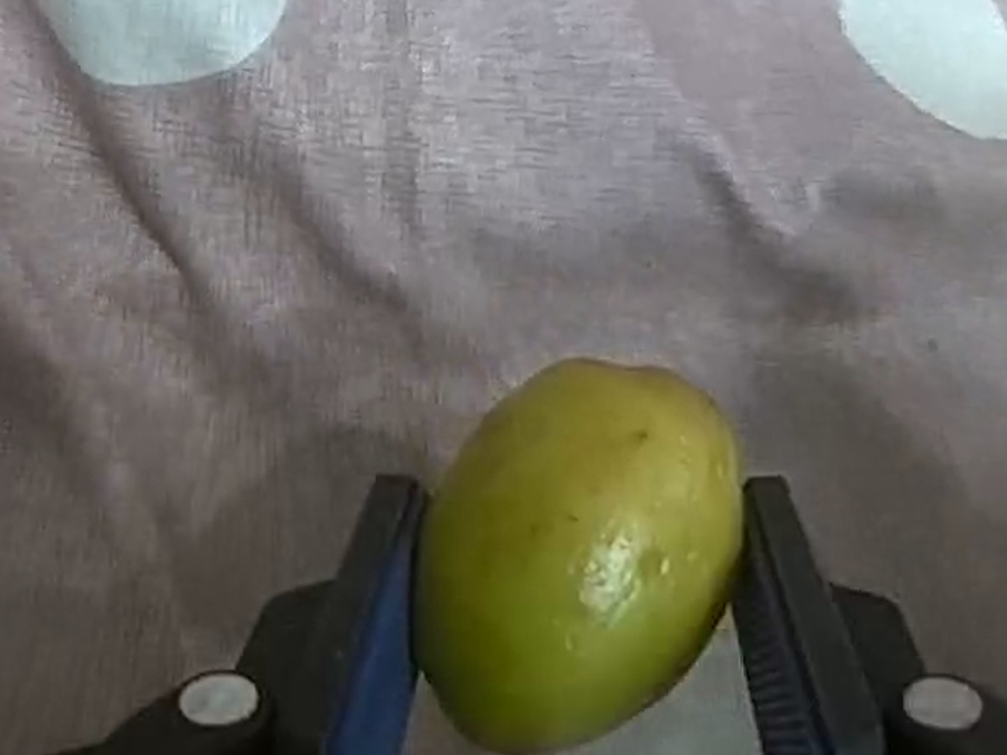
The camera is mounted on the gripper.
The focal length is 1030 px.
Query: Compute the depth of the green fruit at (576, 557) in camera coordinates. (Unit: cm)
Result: 9.6 centimetres.
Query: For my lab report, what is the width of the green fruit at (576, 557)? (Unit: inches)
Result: 1.3 inches.
